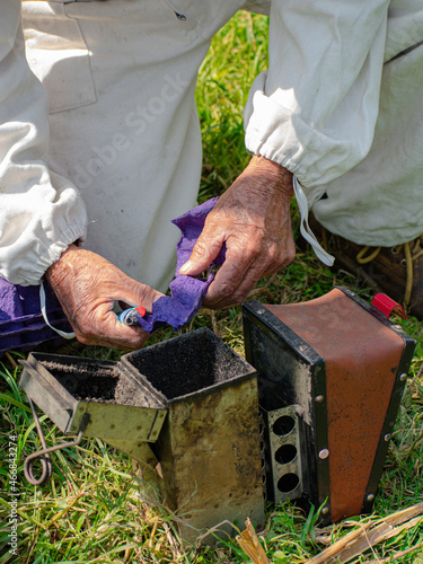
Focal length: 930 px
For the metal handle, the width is 5.9 centimetres.
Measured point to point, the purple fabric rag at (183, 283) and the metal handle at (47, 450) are 23.5 centimetres apart.
